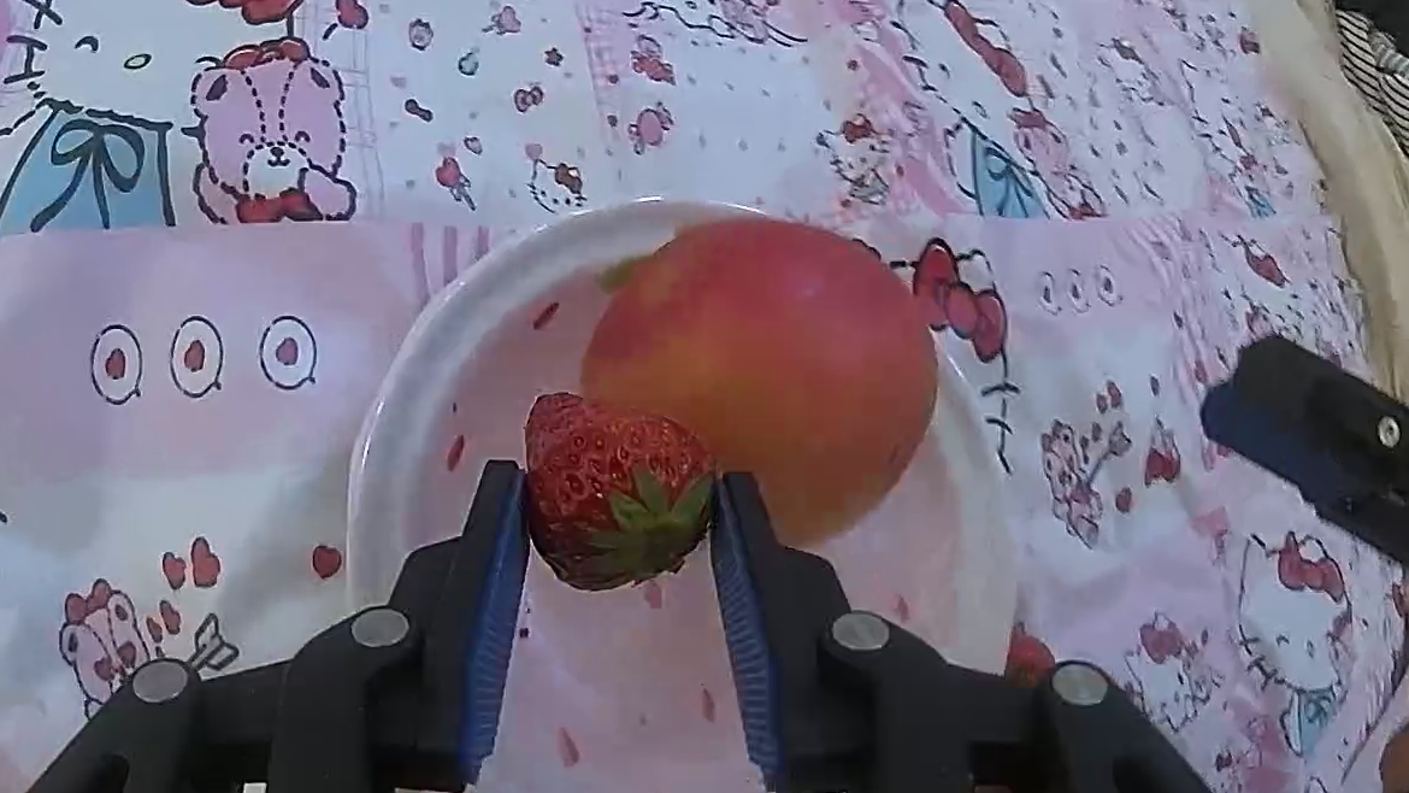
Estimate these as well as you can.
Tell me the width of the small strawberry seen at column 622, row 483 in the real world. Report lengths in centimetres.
3.0 centimetres
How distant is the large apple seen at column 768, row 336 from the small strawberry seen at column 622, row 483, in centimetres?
4.8 centimetres
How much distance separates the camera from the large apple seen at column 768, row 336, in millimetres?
148 millimetres
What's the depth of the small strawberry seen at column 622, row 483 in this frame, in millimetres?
118 millimetres
